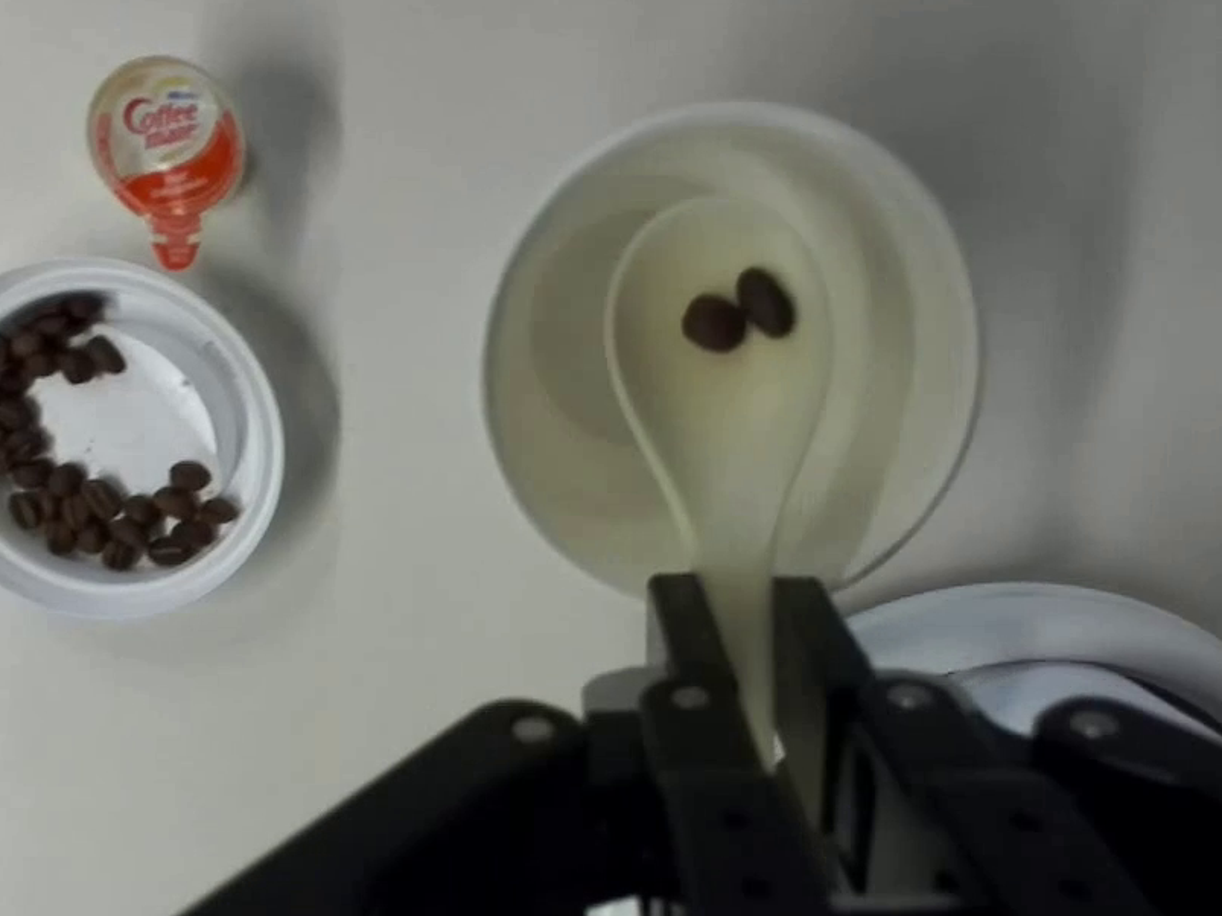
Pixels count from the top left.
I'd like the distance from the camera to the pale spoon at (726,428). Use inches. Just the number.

7.2

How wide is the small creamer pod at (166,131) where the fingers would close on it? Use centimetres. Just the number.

3.4

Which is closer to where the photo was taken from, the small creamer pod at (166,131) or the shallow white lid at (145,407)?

small creamer pod

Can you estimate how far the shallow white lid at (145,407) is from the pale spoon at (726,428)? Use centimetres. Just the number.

17.8

